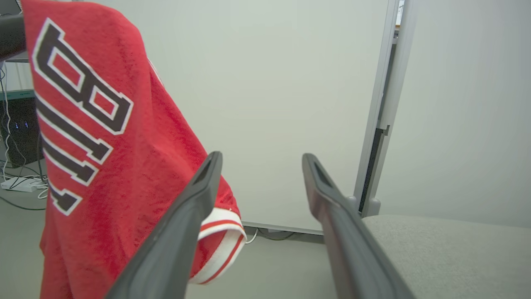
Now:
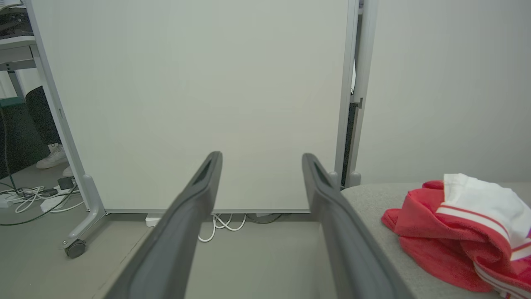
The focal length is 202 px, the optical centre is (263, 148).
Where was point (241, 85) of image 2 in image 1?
[269, 101]
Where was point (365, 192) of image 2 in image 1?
[389, 224]
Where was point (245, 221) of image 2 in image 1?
[257, 235]
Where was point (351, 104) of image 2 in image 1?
[378, 129]
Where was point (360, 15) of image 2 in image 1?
[394, 44]
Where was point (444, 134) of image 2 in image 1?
[471, 170]
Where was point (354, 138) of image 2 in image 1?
[377, 164]
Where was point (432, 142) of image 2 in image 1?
[458, 177]
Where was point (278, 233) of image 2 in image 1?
[289, 252]
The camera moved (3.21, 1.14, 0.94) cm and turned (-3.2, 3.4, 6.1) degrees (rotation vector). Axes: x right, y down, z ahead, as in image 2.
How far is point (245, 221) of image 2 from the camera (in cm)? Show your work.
In image 1: (257, 235)
Lens distortion: small
Without the rotation = (257, 235) rotated by (3.2, -3.4, -6.1) degrees = (254, 223)
Shift in x = 254 − 245 = 9 px, too small to triangulate
Depth by eye ≈ 86.9 cm
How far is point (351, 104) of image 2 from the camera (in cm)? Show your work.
In image 1: (378, 129)
Lens distortion: small
Without the rotation = (378, 129) rotated by (3.2, -3.4, -6.1) degrees = (360, 107)
Shift in x = 360 − 351 = 9 px, too small to triangulate
Depth by eye ≈ 65.4 cm
